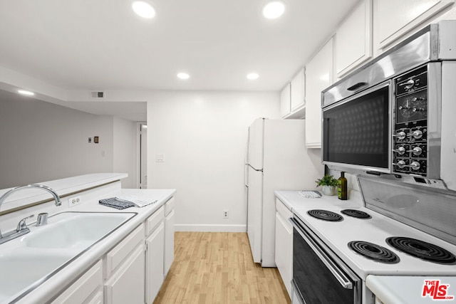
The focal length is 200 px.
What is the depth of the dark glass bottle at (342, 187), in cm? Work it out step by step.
Edge pixels: (342, 171), (342, 200)
Actual size ≈ 26.9 cm
Size in pixels = 200 - 171 = 29 px
Distance = focal length * actual size / size in pixels = 200 * 26.9 / 29 = 185.5 cm
